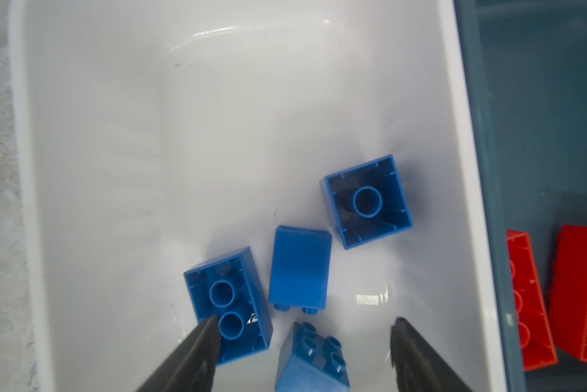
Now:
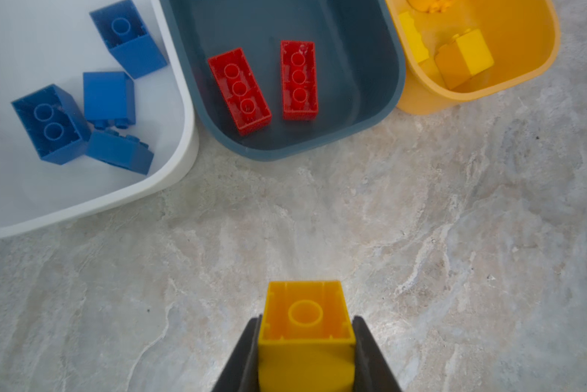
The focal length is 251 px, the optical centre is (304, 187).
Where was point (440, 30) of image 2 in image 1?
out of view
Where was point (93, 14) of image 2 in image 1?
[330, 178]
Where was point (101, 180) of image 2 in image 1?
[266, 371]
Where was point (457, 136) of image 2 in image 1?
out of view
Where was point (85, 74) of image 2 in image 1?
[279, 231]
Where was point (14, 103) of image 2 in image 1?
[187, 275]
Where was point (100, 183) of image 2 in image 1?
[264, 375]
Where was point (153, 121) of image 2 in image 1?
[347, 298]
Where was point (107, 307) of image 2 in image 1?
out of view
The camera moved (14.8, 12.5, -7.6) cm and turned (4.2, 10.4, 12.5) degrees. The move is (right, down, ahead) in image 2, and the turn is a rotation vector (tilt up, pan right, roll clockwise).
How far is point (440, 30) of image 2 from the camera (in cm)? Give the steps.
In image 1: out of view, so can't triangulate
Depth ~ 28.6 cm
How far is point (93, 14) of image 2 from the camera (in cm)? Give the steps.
In image 1: (330, 178)
Lens distortion: small, but non-square pixels can throw off triangulation
Depth ~ 18.6 cm
